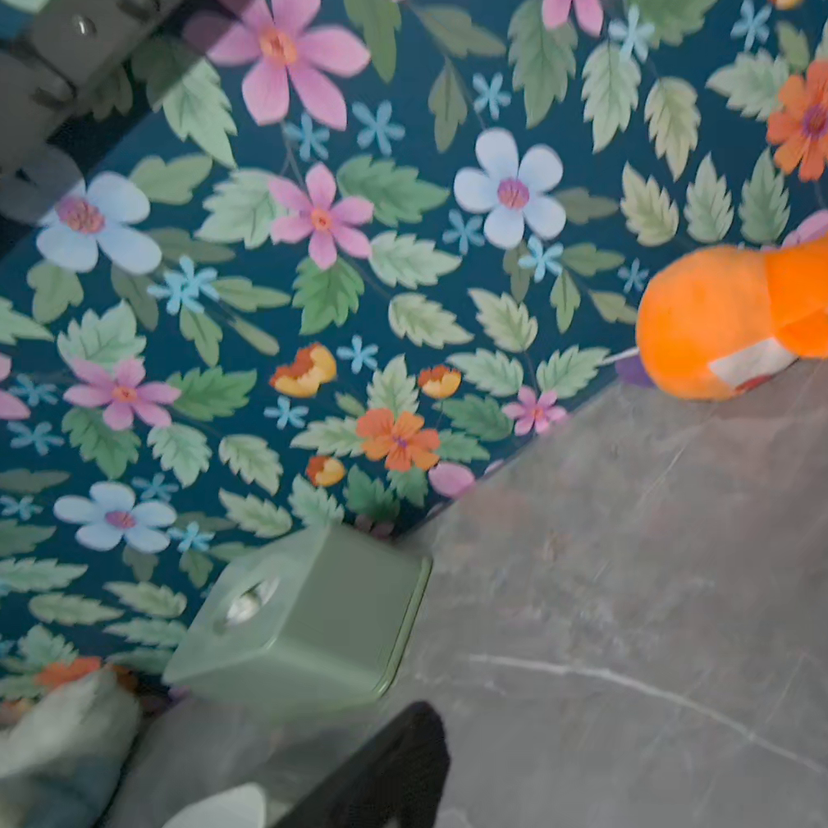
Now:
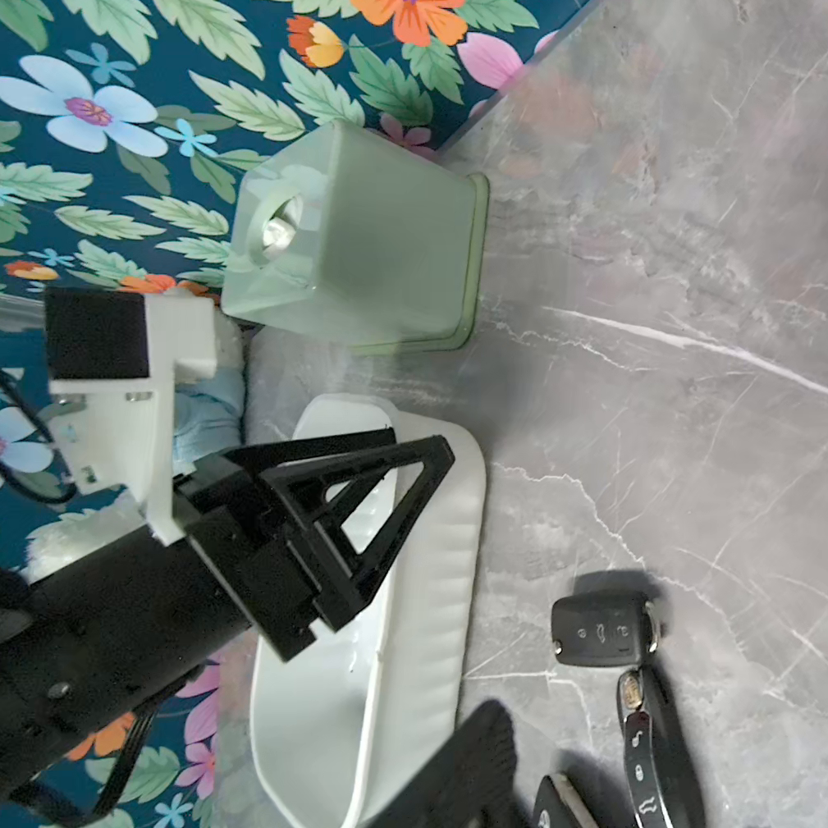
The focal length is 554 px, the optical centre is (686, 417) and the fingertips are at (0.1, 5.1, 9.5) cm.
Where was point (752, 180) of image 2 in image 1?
[617, 550]
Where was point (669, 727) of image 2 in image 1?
out of view
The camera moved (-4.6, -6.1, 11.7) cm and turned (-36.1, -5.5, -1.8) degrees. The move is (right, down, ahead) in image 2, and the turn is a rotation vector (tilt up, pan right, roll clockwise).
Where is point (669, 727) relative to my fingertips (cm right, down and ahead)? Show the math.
Same point in image 1: out of view, so can't triangulate
Depth: about 26.0 cm
Right of the camera: about -0.9 cm
Down from the camera: about 13.6 cm
From the fingertips = (right, down, depth) - fingertips = (-0.9, 13.6, 26.0) - (0.1, 5.1, 9.5) = (-1.0, 8.5, 16.5) cm
If I closed now, would that point be between the fingertips? no
